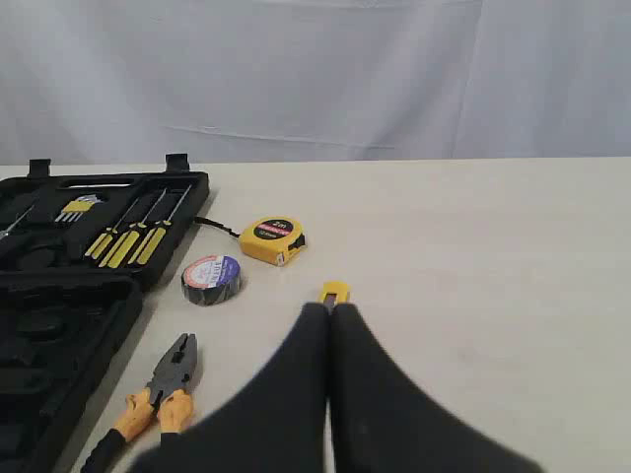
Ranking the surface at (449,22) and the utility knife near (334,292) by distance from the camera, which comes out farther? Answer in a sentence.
Given the surface at (449,22) and the utility knife near (334,292), the farther one from the lens is the surface at (449,22).
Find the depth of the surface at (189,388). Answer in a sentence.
From the lens, the surface at (189,388) is about 35.1 centimetres away.
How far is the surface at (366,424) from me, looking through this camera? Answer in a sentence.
The z-distance from the camera to the surface at (366,424) is 6.6 centimetres.
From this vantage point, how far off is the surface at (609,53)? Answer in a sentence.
In camera coordinates, the surface at (609,53) has a depth of 89.7 centimetres.
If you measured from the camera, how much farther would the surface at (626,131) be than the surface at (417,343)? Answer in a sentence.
Relative to the camera, the surface at (626,131) is deeper than the surface at (417,343) by 58.8 centimetres.
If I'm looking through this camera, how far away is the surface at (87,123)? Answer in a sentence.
The distance from the camera to the surface at (87,123) comes out to 107.3 centimetres.
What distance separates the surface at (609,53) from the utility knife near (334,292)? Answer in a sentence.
Between the surface at (609,53) and the utility knife near (334,292), the distance is 78.8 centimetres.
